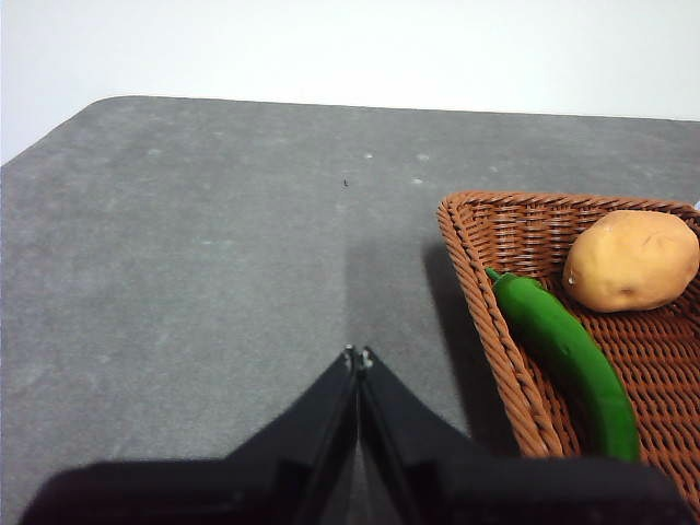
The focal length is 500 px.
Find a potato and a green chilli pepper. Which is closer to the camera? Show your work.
Potato: pixel (636, 259), depth ~ 29.3 cm
Green chilli pepper: pixel (552, 334), depth ~ 26.6 cm
Compare the depths: 26.6 < 29.3
Closer: green chilli pepper
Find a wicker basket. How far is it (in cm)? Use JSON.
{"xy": [521, 234], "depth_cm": 36.1}
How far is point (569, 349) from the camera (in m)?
0.256
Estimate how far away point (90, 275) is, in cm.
34.9
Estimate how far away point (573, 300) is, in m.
0.336
